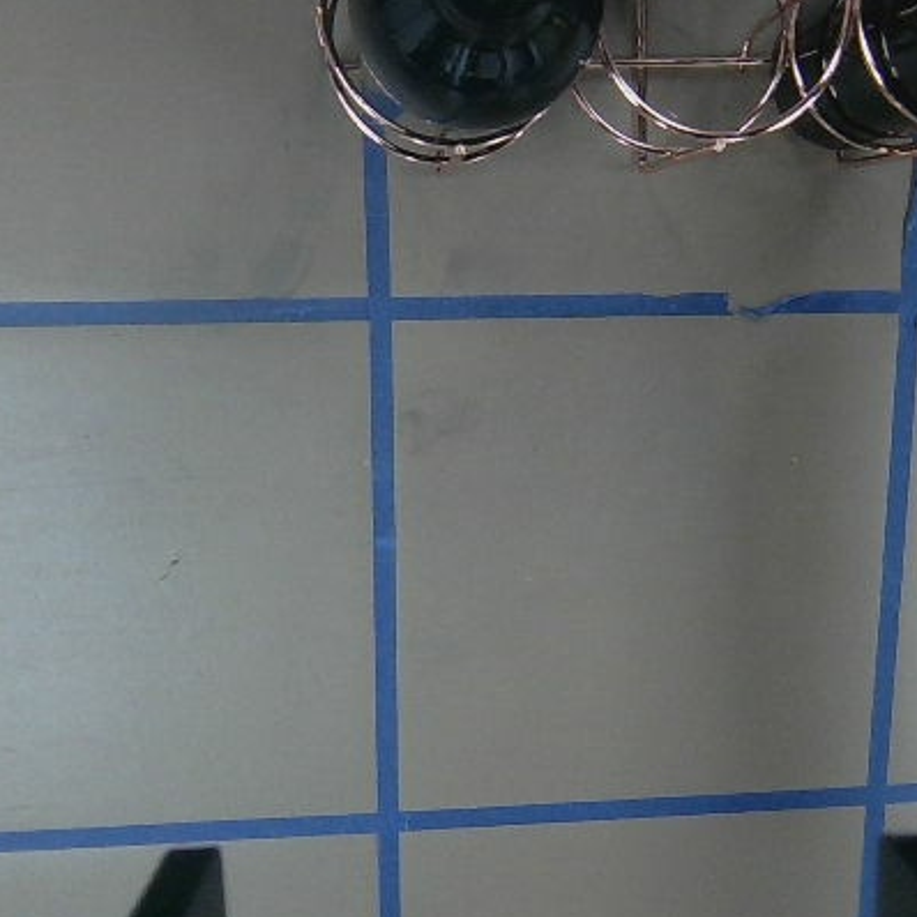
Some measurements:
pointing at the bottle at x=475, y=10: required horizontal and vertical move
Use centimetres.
1 cm to the left, then 16 cm up
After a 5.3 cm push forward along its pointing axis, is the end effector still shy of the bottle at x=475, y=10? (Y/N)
Y
